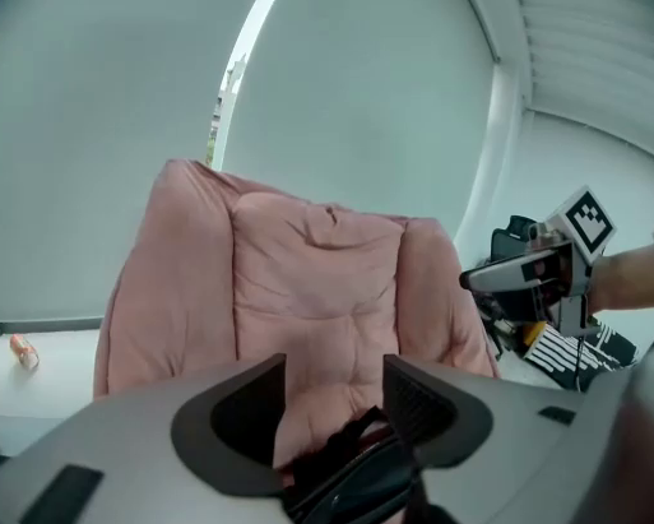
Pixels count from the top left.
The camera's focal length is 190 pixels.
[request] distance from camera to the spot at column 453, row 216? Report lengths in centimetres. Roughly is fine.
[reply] 122
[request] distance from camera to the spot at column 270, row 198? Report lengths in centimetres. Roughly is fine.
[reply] 32
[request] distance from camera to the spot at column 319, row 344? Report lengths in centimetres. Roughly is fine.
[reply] 36
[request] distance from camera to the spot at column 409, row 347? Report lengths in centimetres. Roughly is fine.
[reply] 39
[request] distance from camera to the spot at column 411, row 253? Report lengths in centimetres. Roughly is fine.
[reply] 45
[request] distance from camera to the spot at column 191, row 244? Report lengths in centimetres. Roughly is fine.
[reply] 22
